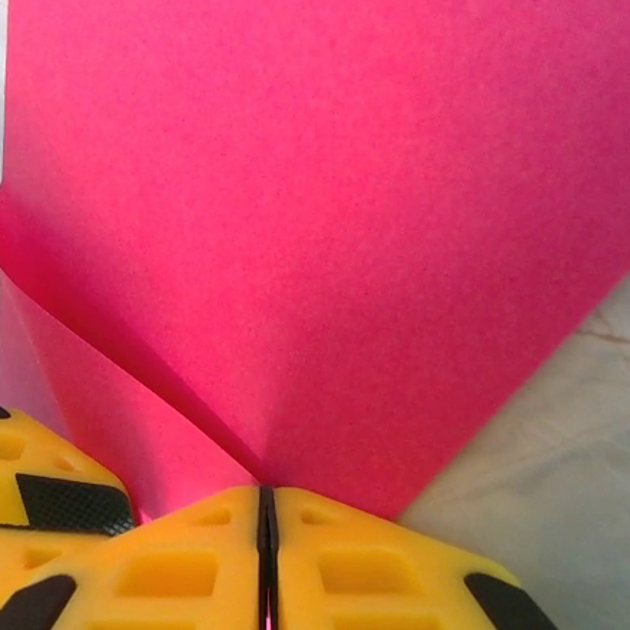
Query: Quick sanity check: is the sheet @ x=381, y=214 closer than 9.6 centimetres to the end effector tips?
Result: yes
